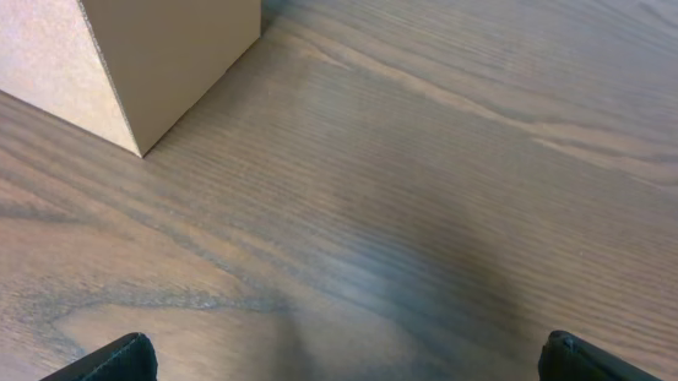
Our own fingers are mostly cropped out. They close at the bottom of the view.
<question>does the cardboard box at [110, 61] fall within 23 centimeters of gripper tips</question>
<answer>Yes</answer>
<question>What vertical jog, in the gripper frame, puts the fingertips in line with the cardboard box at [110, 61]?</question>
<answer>Up: 6.2 centimeters</answer>
